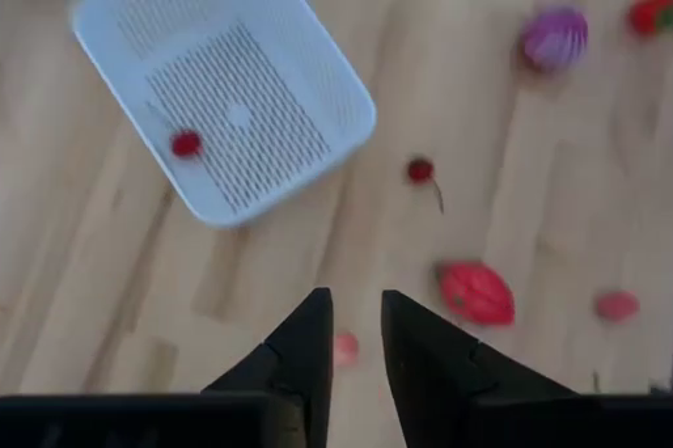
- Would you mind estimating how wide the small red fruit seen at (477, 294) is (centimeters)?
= 5.4
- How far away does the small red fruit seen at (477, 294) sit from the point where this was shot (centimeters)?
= 32.9
